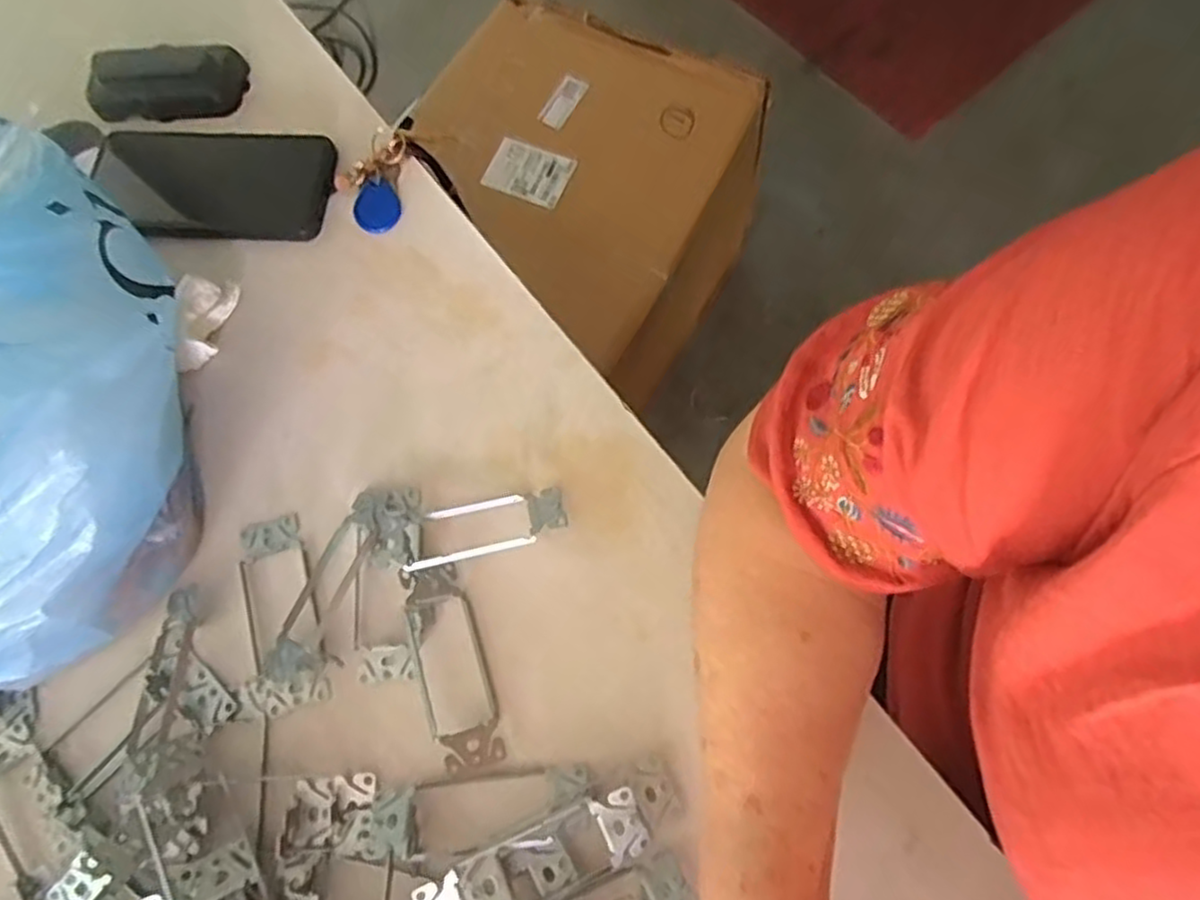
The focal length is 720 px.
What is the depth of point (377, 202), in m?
0.471
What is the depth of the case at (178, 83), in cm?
49.9
